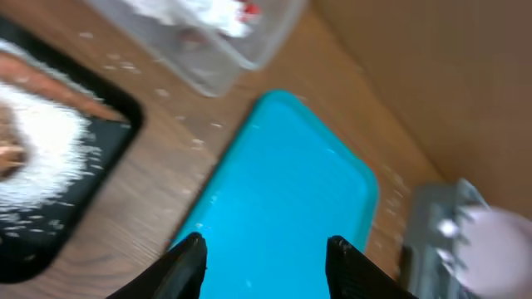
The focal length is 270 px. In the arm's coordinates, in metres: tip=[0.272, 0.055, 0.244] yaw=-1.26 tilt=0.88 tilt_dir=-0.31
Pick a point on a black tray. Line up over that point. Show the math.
Black tray: at (30, 249)
Spot straight below the gripper: (133, 221)
Gap right in the picture ≈ -0.083 m
Gap up in the picture ≈ -0.024 m
Picture right, in the arm's axes = (cos(yaw), sin(yaw)) = (cos(-1.26), sin(-1.26)) = (0.306, -0.952)
Picture up, in the arm's axes = (-sin(yaw), cos(yaw)) = (0.952, 0.306)
Move = gap right × picture right + gap up × picture up = -0.083 × (0.306, -0.952) + (-0.024) × (0.952, 0.306) = (-0.048, 0.072) m
Target = tip + move = (0.272, 0.055) + (-0.048, 0.072) = (0.224, 0.127) m
Distance to move = √((-0.048)² + 0.072²) = 0.087 m
Lined up before moving (within 0.02 m)? 0.087 ≥ 0.02, so no
